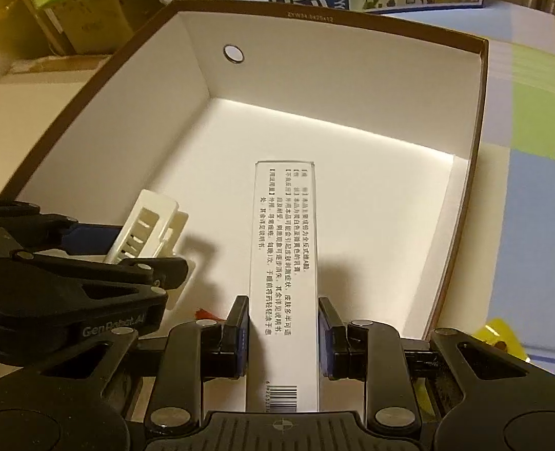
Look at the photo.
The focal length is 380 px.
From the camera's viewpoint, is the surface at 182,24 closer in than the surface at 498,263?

No

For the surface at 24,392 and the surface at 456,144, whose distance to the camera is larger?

The surface at 456,144

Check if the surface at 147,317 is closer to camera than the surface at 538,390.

No

